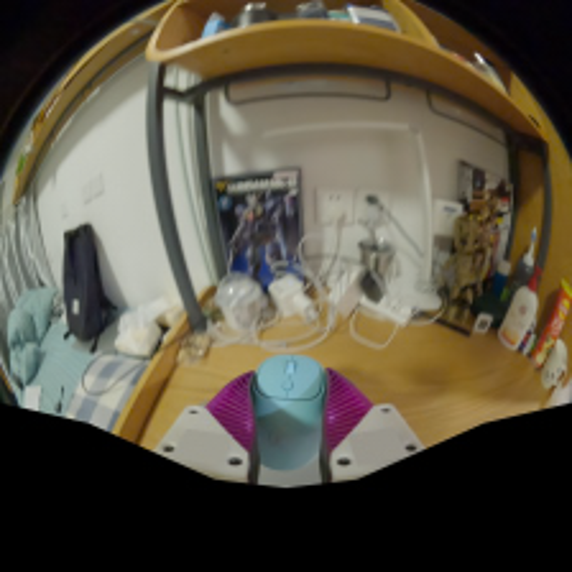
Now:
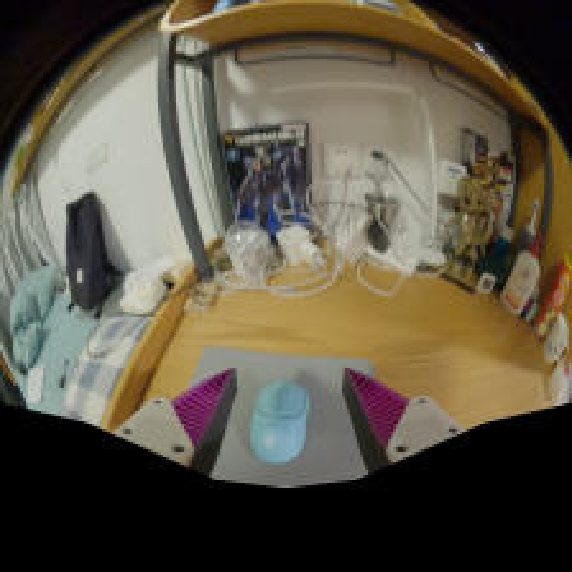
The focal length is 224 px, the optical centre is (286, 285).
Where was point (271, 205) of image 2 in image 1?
[264, 256]
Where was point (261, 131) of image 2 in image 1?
[254, 178]
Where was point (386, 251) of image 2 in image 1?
[381, 300]
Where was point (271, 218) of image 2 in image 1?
[264, 269]
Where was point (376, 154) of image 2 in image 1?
[370, 199]
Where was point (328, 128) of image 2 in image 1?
[321, 173]
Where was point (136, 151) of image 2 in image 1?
[131, 189]
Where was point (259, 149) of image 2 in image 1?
[251, 197]
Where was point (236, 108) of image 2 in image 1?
[228, 150]
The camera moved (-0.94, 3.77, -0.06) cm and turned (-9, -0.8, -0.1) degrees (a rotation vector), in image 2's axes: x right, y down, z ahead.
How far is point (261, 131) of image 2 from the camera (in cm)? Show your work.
Same point in image 1: (254, 178)
Lens distortion: too large to triangulate
Estimated depth ≈ 38.0 cm
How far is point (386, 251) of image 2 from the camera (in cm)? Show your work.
Same point in image 1: (381, 300)
Lens distortion: too large to triangulate
Estimated depth ≈ 44.3 cm
